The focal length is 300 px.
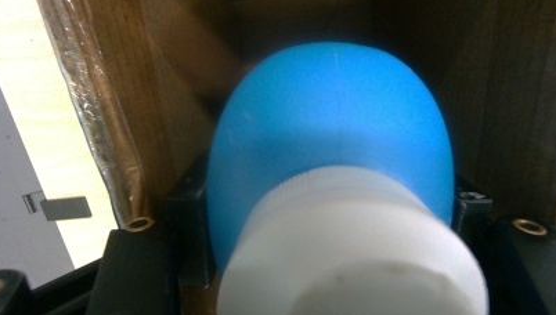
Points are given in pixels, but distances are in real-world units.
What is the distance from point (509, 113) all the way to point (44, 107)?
316 mm

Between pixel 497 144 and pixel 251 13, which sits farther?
pixel 251 13

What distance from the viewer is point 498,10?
77 millimetres

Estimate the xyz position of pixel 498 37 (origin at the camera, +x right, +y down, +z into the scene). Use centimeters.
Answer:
(5.8, -3.2, 7.7)

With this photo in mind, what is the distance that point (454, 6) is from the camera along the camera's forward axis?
0.10 meters

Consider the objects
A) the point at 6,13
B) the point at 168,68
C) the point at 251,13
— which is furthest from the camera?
the point at 6,13

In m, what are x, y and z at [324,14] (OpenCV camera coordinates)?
(0.031, -0.096, 0.199)

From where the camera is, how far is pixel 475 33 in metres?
0.09

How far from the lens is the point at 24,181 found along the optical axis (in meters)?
1.05

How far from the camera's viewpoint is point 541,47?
2.53 inches

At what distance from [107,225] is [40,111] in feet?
0.39

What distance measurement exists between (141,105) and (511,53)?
3.52 inches

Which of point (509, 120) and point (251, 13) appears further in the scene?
point (251, 13)

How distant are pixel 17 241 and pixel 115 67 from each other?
1462 mm

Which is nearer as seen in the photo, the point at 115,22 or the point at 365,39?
the point at 115,22

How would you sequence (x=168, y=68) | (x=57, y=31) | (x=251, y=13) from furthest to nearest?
(x=251, y=13)
(x=168, y=68)
(x=57, y=31)

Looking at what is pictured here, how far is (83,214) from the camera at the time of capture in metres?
0.29

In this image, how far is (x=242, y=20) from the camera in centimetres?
20.2

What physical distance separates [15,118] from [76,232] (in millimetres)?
117

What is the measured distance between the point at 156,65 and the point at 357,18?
6.47 inches

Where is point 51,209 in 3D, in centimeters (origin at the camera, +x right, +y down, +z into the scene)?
(-21.6, 5.0, 28.9)

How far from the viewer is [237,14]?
0.20 meters

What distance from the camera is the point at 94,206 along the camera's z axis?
28.6 centimetres
